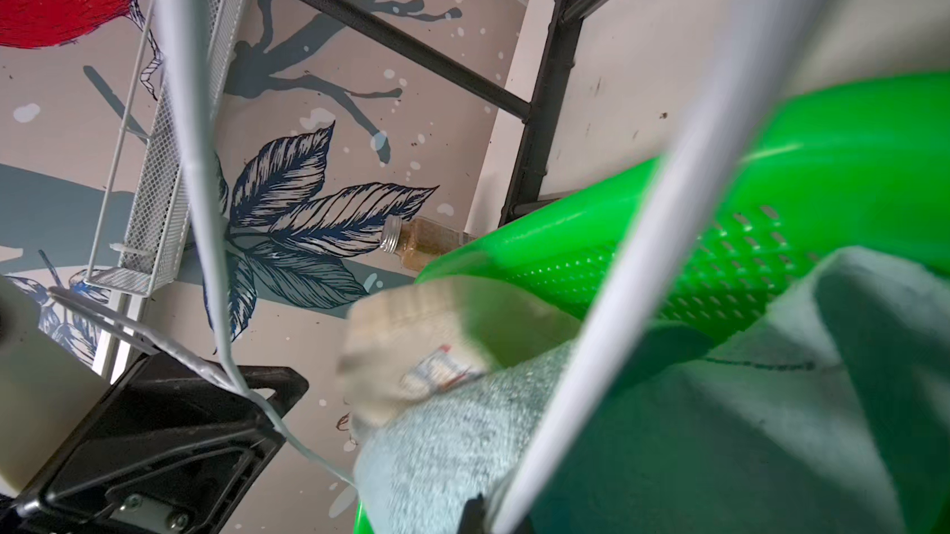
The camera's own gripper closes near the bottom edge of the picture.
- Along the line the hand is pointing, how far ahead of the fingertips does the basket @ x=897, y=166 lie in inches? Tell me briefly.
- 0.5 inches forward.
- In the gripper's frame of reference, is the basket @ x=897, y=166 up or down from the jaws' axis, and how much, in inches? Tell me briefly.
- Go 3.0 inches up.
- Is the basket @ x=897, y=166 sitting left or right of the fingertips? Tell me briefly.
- For the basket @ x=897, y=166, it's right.
